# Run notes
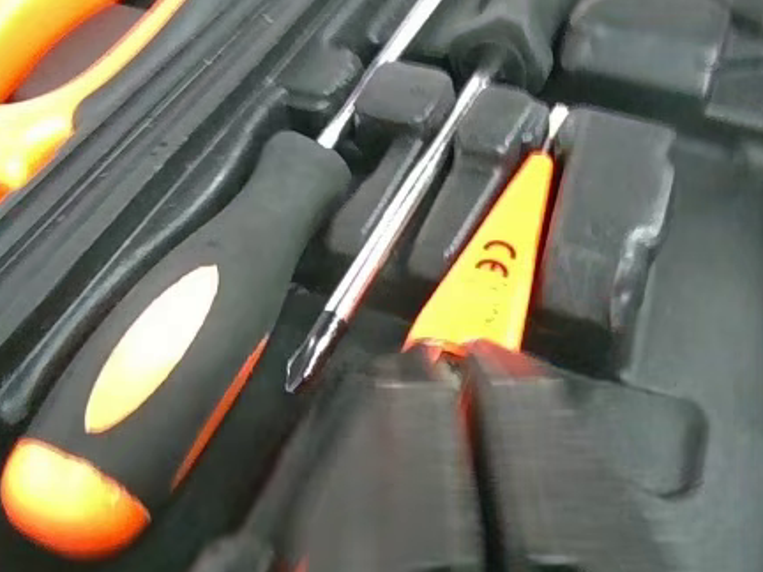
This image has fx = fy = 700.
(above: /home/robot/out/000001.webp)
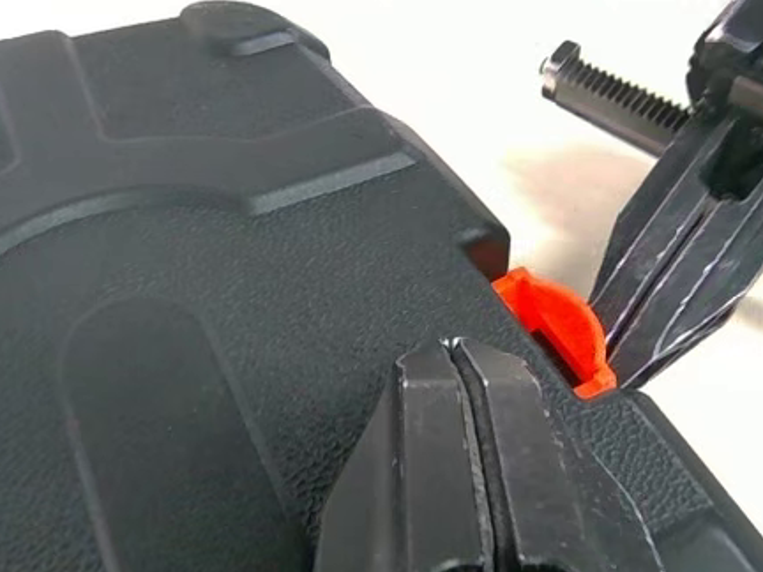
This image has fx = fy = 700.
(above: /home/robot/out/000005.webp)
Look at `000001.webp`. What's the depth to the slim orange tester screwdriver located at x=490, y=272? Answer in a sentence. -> Its depth is about 109 mm.
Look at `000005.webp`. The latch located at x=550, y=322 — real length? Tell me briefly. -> Best guess, 27 mm.
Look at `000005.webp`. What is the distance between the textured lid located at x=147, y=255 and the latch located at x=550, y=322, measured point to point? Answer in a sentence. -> I'd say 69 mm.
